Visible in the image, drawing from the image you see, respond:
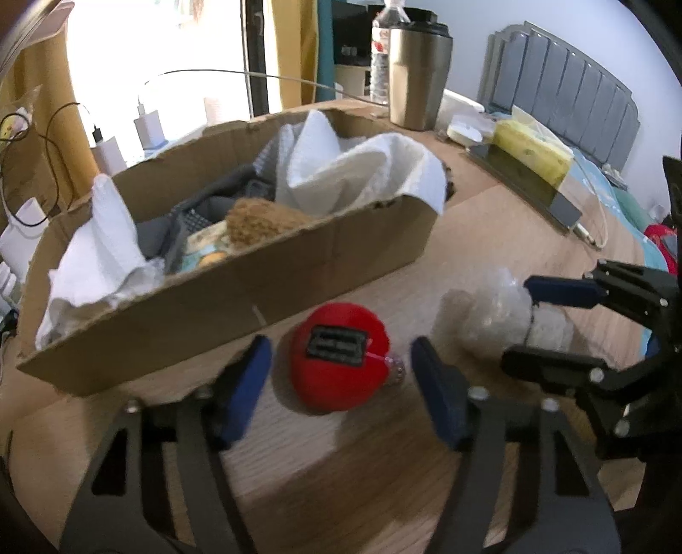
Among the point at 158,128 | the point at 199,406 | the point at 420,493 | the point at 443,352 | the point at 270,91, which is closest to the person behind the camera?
the point at 199,406

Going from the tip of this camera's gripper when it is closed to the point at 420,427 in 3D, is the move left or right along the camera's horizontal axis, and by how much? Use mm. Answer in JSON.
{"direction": "right", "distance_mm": 40}

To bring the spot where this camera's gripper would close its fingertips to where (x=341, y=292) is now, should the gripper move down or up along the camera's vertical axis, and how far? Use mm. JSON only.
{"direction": "up", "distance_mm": 25}

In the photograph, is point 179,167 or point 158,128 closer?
point 179,167

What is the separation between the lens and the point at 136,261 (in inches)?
4.02

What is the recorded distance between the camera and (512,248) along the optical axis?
0.595ft

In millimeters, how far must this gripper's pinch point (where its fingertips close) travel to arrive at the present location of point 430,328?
53

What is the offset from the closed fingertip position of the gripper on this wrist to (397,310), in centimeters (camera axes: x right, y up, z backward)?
(3.4, 1.5, -1.8)

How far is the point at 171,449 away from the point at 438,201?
180mm

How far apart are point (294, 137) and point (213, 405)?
0.17 m

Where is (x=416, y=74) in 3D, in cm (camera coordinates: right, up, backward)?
(10.0, 25.9, -25.2)

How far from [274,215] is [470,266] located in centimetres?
13.5

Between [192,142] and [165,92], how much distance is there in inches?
73.20

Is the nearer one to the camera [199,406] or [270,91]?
[199,406]

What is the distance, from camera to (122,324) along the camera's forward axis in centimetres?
7.2

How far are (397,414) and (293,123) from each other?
20.4cm

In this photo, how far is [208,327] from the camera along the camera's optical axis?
108 millimetres

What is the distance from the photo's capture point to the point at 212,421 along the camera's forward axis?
0.06 metres

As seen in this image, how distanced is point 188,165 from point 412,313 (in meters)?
0.18

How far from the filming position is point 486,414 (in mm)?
59

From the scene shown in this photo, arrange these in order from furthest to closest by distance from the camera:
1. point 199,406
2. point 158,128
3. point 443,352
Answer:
1. point 158,128
2. point 443,352
3. point 199,406

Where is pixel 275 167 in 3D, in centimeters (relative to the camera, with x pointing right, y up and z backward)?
(-4.7, 8.0, -18.0)

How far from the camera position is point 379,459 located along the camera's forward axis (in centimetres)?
9.8

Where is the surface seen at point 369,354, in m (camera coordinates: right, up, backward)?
(0.013, -0.033, -0.104)

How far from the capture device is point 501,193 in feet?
0.76

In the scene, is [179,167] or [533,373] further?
[179,167]

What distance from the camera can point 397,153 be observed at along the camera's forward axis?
118mm
